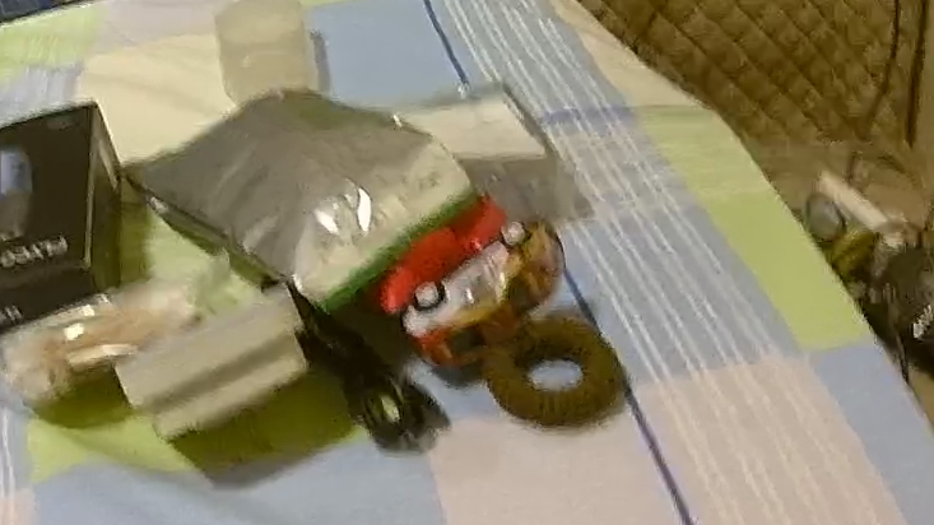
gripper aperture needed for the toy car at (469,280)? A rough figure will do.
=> The width across the toy car at (469,280) works out to 6 centimeters.
